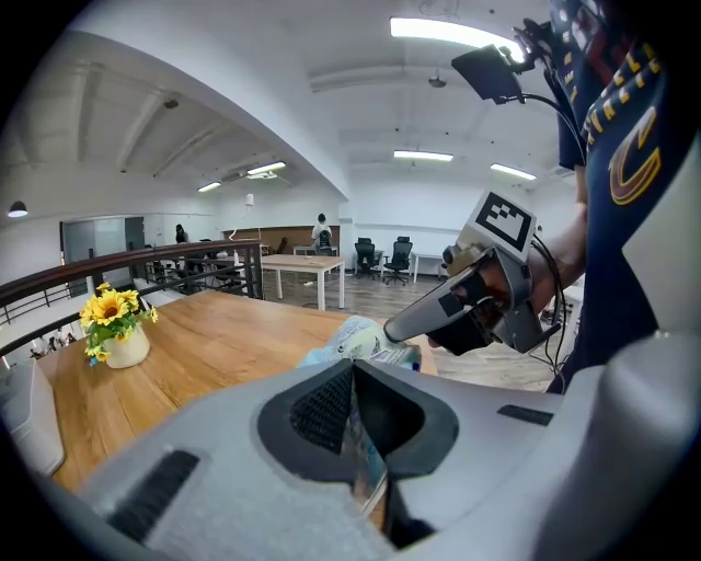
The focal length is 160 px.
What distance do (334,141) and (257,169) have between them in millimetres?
2091

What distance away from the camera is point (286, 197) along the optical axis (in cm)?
488.3

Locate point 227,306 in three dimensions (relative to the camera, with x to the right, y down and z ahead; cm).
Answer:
(-47.1, 10.7, 54.6)

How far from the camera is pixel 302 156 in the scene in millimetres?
1879

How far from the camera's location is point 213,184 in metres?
4.004

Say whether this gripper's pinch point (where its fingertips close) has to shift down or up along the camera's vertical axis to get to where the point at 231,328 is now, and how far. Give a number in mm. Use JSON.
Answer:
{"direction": "down", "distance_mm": 91}

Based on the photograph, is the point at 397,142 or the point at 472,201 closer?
the point at 397,142

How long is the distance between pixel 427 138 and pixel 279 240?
5131 millimetres

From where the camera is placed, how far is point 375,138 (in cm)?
301.8

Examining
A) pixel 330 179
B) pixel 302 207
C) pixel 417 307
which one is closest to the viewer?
pixel 417 307

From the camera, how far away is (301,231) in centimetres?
508.0

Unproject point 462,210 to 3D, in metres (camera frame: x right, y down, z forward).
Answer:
(3.121, -1.875, 3.849)

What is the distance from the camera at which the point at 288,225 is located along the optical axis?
510.4 centimetres

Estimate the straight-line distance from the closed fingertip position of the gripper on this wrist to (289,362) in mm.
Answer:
273

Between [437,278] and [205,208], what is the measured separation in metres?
8.675

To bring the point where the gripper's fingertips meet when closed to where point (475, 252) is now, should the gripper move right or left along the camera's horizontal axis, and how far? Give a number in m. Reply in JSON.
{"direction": "right", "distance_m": 0.112}

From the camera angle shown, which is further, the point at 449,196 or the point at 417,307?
the point at 449,196

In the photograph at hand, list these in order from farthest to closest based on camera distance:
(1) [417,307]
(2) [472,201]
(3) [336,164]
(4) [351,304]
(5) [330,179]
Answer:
1. (2) [472,201]
2. (3) [336,164]
3. (5) [330,179]
4. (4) [351,304]
5. (1) [417,307]

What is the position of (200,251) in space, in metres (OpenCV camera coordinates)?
(-1.033, -0.189, 0.909)

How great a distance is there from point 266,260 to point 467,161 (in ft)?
16.810

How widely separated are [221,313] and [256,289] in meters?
1.200

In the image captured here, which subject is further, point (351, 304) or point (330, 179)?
point (330, 179)

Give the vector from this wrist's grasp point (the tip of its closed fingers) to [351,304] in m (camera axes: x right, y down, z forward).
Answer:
(0.013, 0.351, 2.481)

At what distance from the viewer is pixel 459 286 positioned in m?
0.131

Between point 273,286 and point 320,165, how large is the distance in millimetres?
2526

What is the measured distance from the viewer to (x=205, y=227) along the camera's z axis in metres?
5.130

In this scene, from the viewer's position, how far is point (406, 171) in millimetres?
3917
